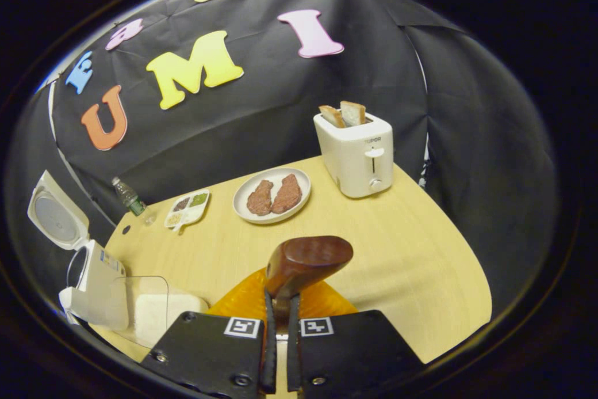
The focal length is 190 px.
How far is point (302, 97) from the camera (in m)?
0.581
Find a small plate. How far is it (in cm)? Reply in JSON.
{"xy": [278, 173], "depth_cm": 55.2}
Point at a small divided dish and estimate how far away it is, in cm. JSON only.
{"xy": [188, 208], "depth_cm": 55.8}
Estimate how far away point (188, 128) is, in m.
0.621
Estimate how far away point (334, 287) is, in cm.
24.9
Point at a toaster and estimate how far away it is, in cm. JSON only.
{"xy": [357, 147], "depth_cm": 30.5}
